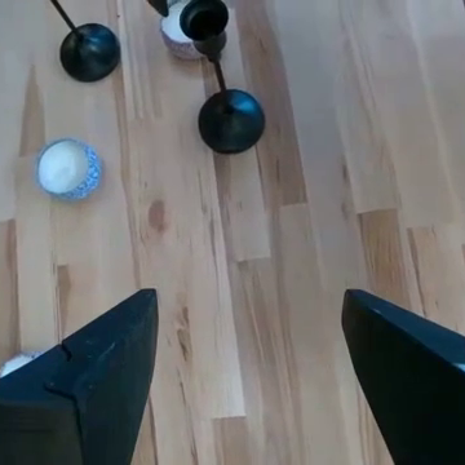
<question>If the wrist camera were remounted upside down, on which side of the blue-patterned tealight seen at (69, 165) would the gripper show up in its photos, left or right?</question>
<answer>left</answer>
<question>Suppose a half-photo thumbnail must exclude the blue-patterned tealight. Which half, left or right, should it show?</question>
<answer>right</answer>
